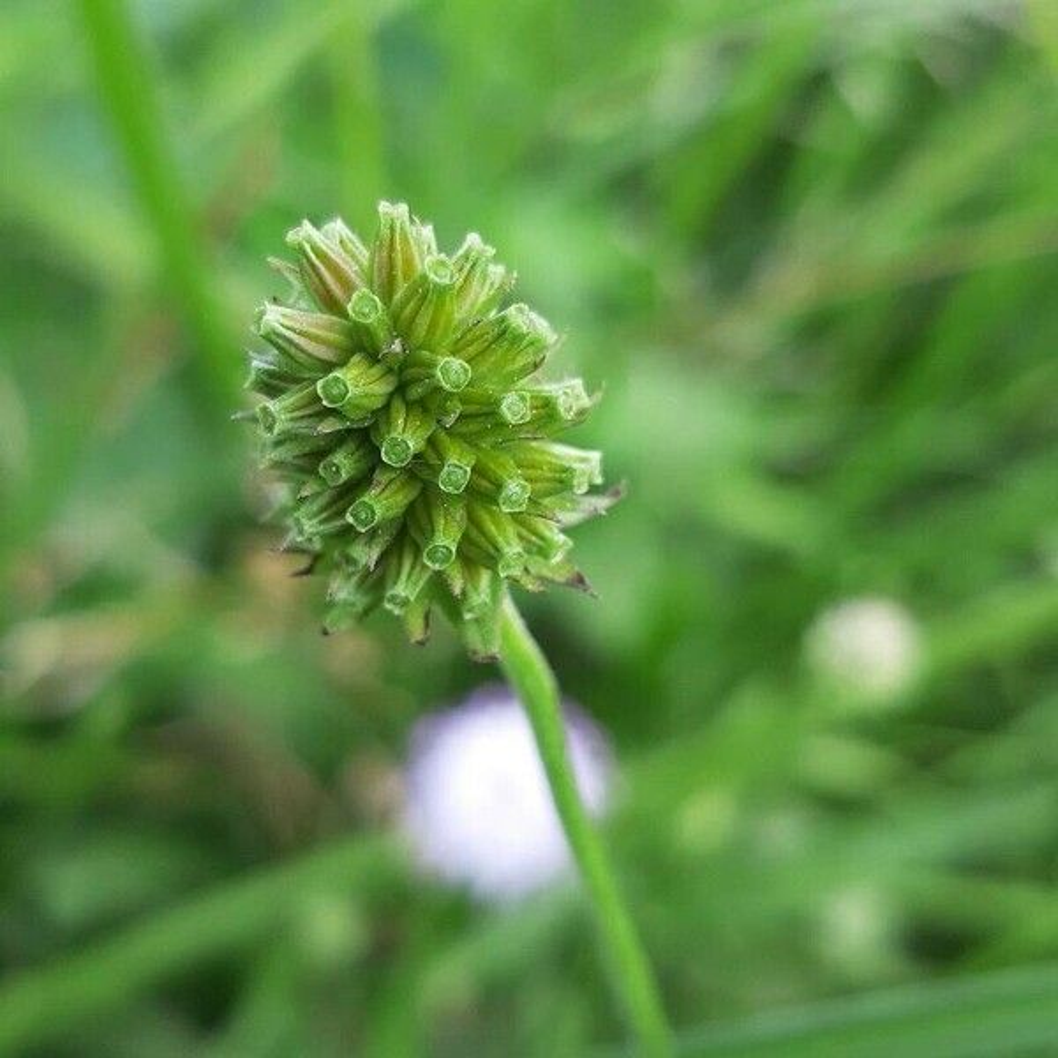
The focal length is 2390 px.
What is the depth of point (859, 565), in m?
0.21
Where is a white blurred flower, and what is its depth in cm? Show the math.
Position in the image: (496, 796)
Opposite edges: (464, 886), (522, 711)
Span in the image = √((522 - 464)² + (886 - 711)²) = 184 px
Actual span ≈ 1.5 cm
Depth = focal length · actual span / span in the image = 2390 · 1.5 / 184 = 19.5 cm
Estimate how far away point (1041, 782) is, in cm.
19.9
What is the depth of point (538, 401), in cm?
11.9
